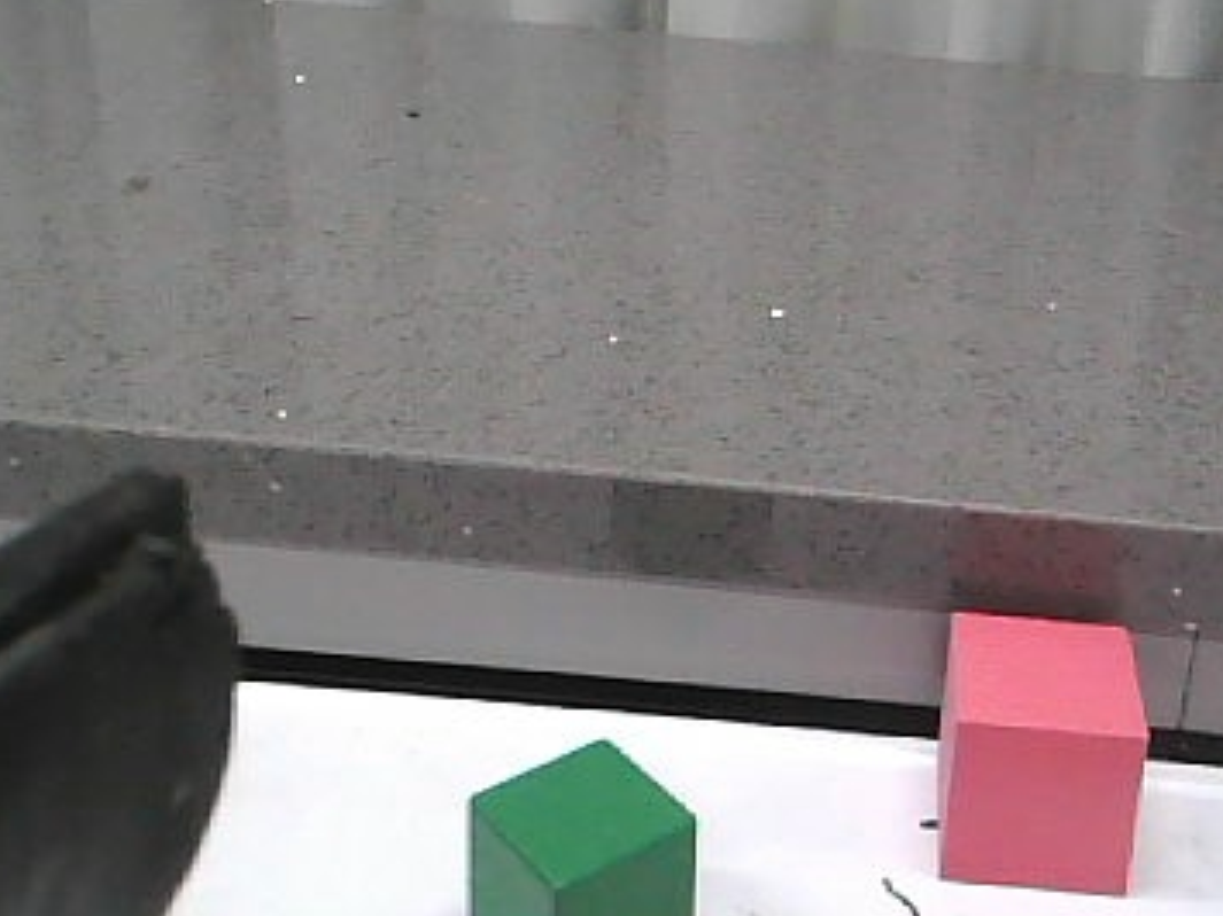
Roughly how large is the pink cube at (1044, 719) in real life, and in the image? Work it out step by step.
Real size ≈ 8.1 cm
Opposite edges: (1030, 883), (1054, 622)
Apparent size = √((1054 - 1030)² + (883 - 622)²) = 262 px
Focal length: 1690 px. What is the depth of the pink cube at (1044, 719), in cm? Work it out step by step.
Depth = focal length · real size / apparent size = 1690 · 8.1 / 262 = 52.2 cm
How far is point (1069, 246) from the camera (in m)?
0.823
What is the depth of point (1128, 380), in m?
0.680
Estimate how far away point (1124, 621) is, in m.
0.585
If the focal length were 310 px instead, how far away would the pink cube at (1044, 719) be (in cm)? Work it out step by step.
Depth = focal length · real size / apparent size = 310 · 8.1 / 262 = 9.6 cm
